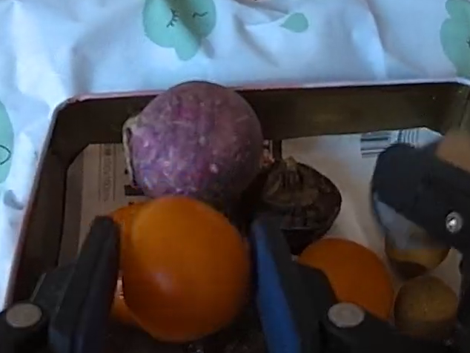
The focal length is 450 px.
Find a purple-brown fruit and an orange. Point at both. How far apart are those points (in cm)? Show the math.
Purple-brown fruit: pixel (193, 142), depth: about 15.4 cm
Orange: pixel (185, 259), depth: about 10.0 cm
Gap across the image: about 2.4 cm
Depth gap = 15.4 - 10.0 = 5.4 cm
Total distance = sqrt(gap across the image^2 + depth gap^2) = sqrt(2.4^2 + 5.4^2) = 5.9 cm
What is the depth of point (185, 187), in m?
0.155
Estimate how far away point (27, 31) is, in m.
0.220
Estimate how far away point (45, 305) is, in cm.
8.2
